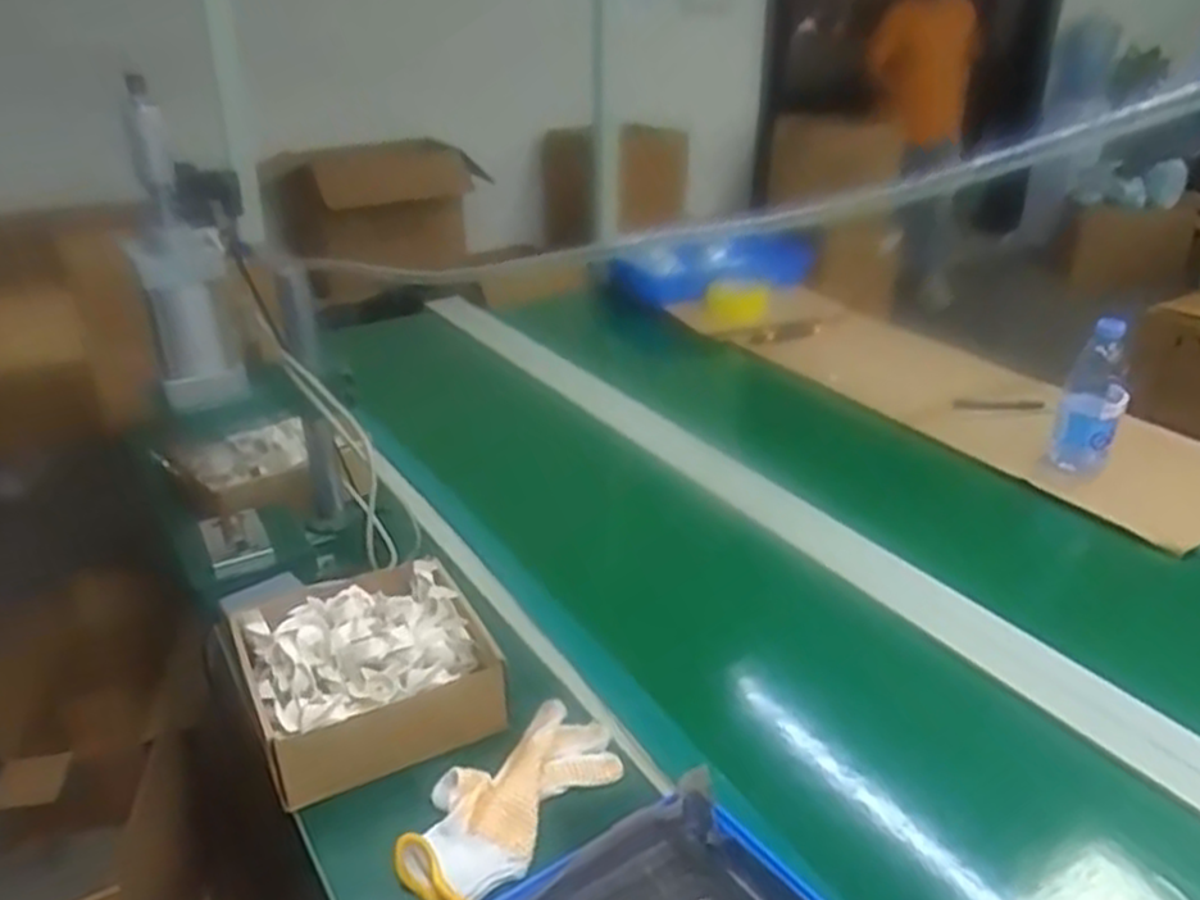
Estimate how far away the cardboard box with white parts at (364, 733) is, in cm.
82.5
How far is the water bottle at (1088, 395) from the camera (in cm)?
121.3
